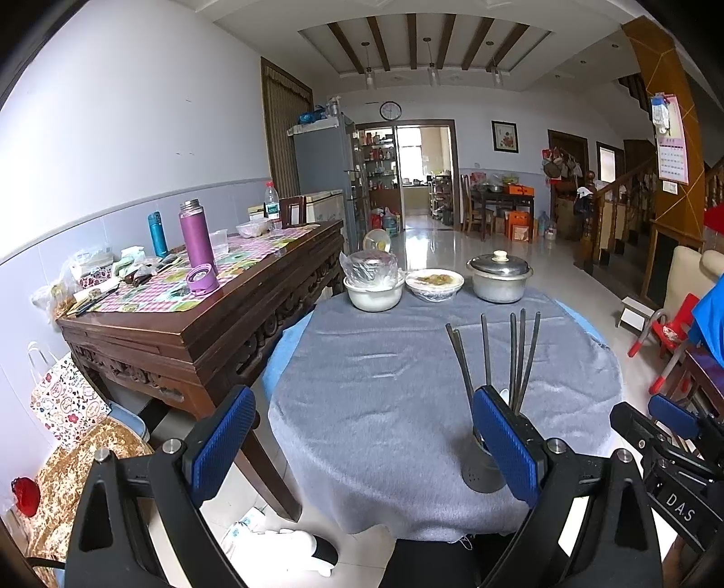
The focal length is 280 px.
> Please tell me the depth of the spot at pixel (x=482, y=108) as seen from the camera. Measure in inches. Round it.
140 in
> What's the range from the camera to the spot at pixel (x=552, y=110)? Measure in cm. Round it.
315 cm
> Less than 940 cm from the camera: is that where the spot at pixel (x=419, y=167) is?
Yes
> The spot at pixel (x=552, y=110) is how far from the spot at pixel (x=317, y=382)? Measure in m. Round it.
5.85 m
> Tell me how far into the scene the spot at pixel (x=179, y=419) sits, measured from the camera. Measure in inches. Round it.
48 in
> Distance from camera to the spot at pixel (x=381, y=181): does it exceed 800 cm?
No
